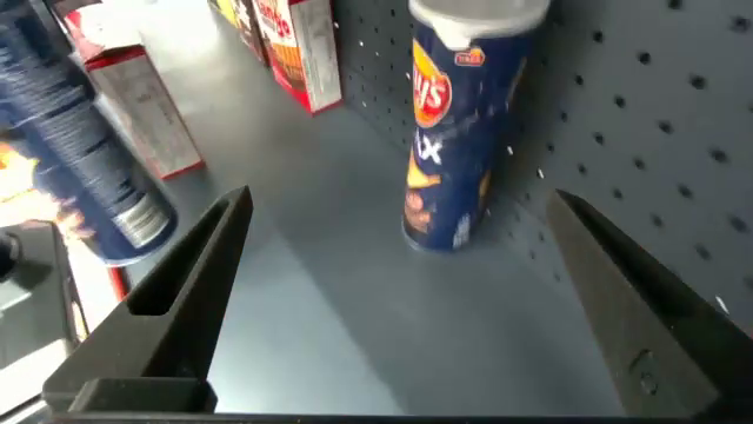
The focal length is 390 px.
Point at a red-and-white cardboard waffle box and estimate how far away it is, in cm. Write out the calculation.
Pixel: (119, 65)
Edge pixels: (112, 101), (159, 77)
Span in the image = sqrt((159 - 112)^2 + (101 - 77)^2) = 53 px
Actual span ≈ 4.4 cm
Distance from the camera = focal length * actual span / span in the image = 390 * 4.4 / 53 = 32.4 cm
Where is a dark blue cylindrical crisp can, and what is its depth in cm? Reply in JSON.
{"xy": [102, 189], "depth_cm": 23.6}
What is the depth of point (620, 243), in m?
0.09
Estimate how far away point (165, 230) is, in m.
0.28
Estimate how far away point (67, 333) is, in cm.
43.2
